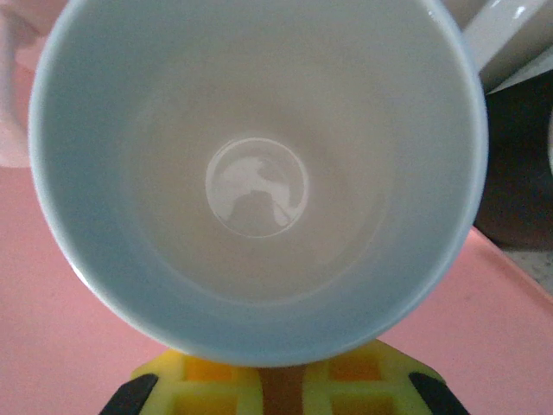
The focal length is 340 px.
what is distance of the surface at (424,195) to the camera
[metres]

Roughly 0.068 metres

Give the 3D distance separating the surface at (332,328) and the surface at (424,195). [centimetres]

Roughly 3.2 centimetres

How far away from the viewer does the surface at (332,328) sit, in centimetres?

Roughly 6.0 centimetres

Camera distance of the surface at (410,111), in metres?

Roughly 0.071 metres

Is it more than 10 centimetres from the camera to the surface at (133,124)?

No

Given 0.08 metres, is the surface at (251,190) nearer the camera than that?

No

